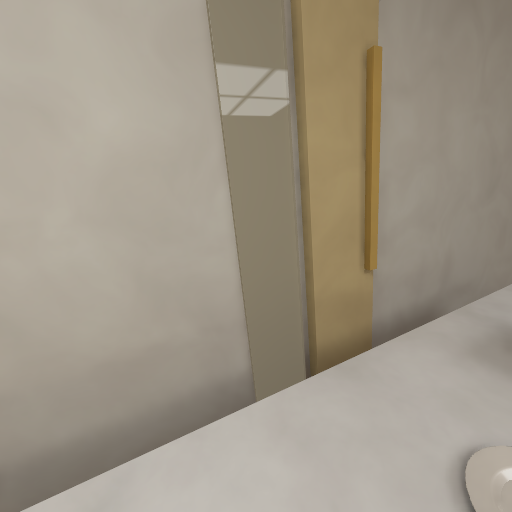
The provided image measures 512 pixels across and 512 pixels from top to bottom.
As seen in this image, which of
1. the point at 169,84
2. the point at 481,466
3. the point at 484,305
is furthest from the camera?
the point at 484,305

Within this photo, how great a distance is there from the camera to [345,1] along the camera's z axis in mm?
985

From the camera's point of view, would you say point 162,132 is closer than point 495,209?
Yes

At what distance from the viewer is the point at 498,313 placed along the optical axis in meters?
1.09

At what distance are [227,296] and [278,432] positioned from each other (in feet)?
1.83

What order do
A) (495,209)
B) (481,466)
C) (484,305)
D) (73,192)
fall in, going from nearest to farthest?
(481,466), (73,192), (484,305), (495,209)

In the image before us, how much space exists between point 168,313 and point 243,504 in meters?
0.65

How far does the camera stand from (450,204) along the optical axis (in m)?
1.64

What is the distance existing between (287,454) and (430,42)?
1951mm

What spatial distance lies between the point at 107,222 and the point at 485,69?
7.543ft

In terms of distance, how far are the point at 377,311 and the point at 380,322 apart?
0.09m

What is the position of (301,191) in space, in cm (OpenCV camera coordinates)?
(21.1, -29.9, 114.3)

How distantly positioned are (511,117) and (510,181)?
46.3 cm

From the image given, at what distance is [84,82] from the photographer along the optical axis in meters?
0.76

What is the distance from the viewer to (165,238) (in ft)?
3.09

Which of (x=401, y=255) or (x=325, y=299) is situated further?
(x=401, y=255)

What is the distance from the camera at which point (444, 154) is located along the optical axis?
1.52 meters

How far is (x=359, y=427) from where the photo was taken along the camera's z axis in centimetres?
65.3

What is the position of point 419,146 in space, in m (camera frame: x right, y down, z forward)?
(0.940, -0.630, 1.417)

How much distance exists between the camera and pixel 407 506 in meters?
0.49

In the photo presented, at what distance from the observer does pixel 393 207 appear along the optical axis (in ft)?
4.67

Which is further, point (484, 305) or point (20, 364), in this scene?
point (484, 305)

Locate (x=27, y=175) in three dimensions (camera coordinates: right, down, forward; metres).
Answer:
(-0.691, -0.244, 0.745)
